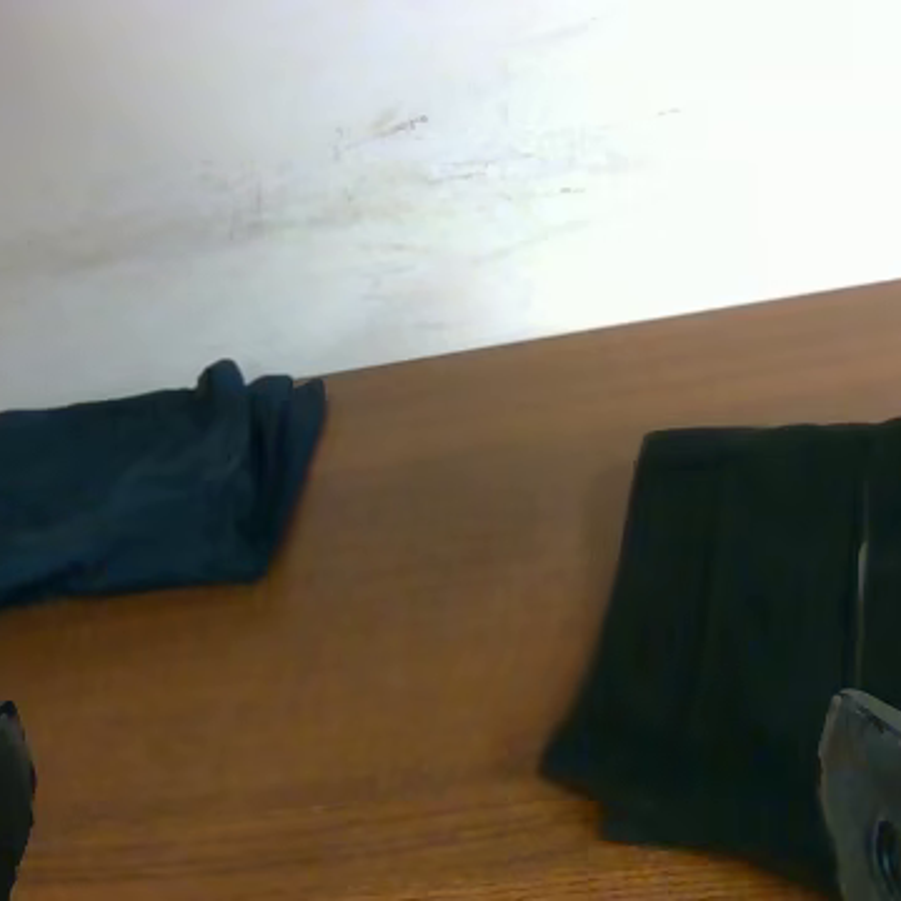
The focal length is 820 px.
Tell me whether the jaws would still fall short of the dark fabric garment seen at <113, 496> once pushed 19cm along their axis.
Yes
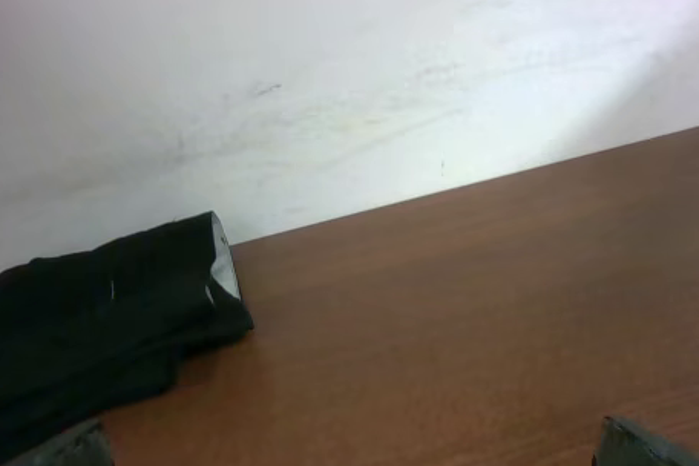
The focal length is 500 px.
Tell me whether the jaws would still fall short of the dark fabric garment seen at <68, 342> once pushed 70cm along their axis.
No
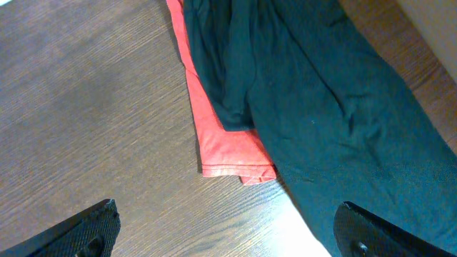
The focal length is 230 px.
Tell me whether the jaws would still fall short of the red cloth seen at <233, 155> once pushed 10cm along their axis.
Yes
